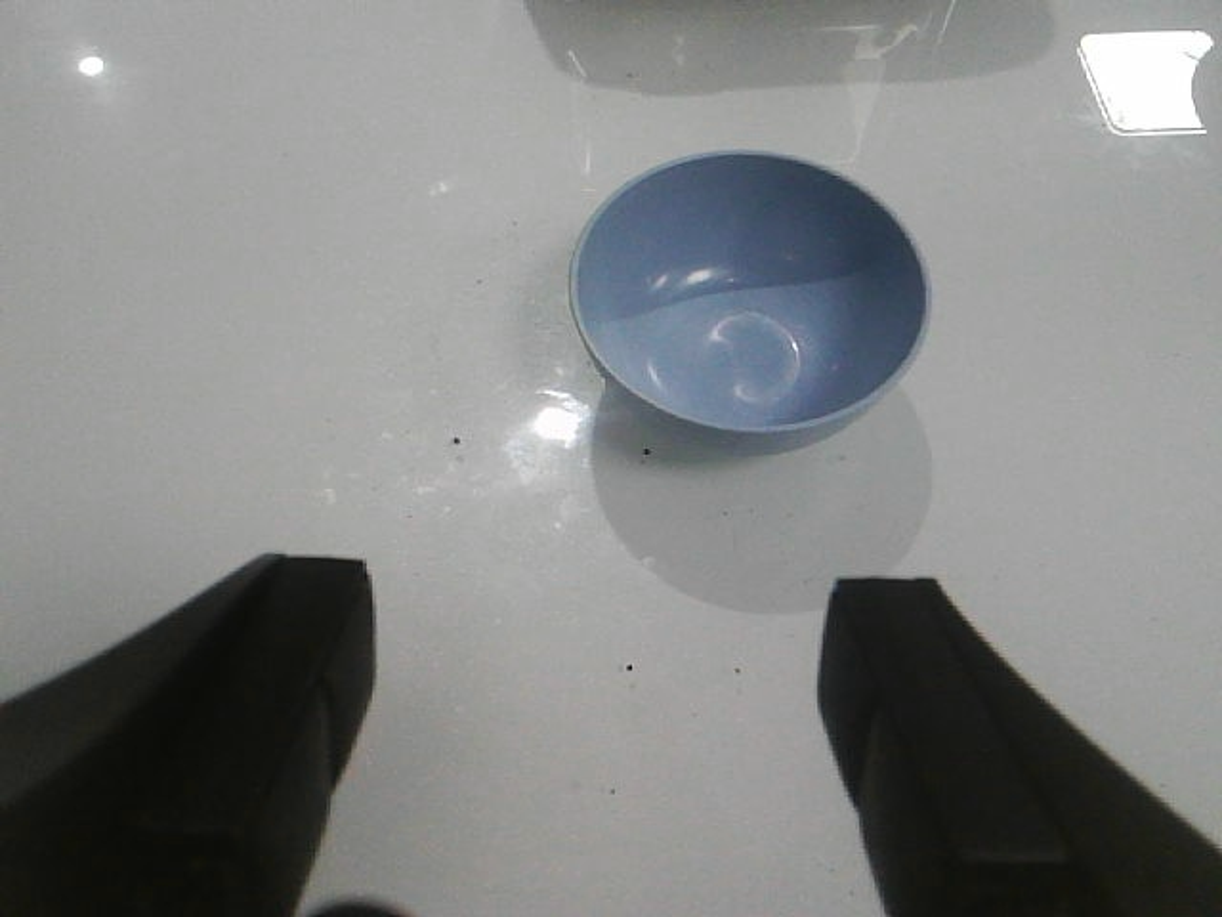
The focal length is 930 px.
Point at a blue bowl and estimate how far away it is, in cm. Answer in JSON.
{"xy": [749, 291], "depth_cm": 41.5}
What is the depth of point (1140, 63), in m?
0.49
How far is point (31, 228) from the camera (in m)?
0.45
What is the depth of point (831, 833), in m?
0.31
